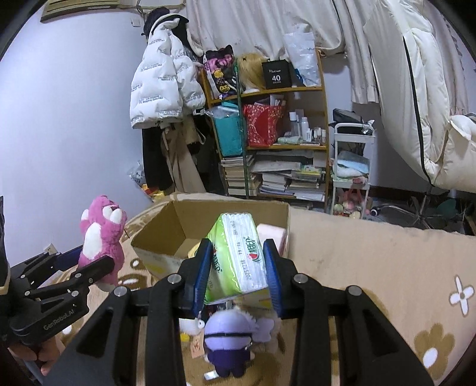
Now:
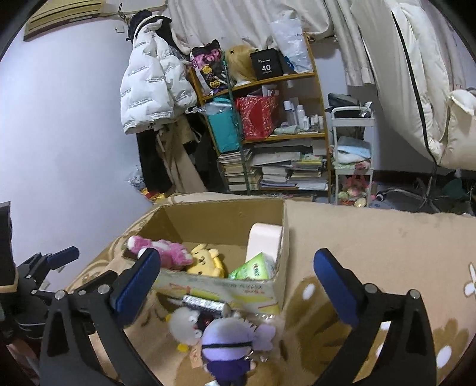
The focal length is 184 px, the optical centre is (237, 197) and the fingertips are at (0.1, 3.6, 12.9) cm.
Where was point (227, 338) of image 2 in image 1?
[230, 327]
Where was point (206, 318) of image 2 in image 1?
[210, 309]
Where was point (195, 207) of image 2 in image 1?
[204, 205]
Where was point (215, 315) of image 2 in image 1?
[219, 306]
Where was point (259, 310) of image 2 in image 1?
[259, 304]
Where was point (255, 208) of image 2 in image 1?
[260, 210]
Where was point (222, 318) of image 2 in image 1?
[224, 310]
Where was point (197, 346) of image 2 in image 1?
[199, 335]
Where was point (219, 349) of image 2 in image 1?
[222, 338]
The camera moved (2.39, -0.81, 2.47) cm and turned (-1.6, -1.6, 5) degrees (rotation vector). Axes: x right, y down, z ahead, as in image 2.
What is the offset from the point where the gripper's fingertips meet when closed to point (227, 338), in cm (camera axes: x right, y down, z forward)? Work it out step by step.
Match in image 1: (230, 327)
Lens distortion: too large to triangulate
Depth ≈ 17.6 cm
Right of the camera ≈ -1.2 cm
Down from the camera ≈ 17.3 cm
From the fingertips = (right, down, depth) - fingertips = (-1.2, 17.3, 17.6) - (0.1, 3.6, 12.9) = (-1.3, 13.7, 4.7) cm
Would the fingertips close on that exact spot? no
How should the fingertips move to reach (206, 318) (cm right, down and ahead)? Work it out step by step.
Match in image 1: (210, 309)
Lens distortion: too large to triangulate
Depth ≈ 22.5 cm
Right of the camera ≈ -4.5 cm
Down from the camera ≈ 18.0 cm
From the fingertips = (right, down, depth) - fingertips = (-4.5, 18.0, 22.5) - (0.1, 3.6, 12.9) = (-4.6, 14.4, 9.6) cm
Would the fingertips close on that exact spot? no
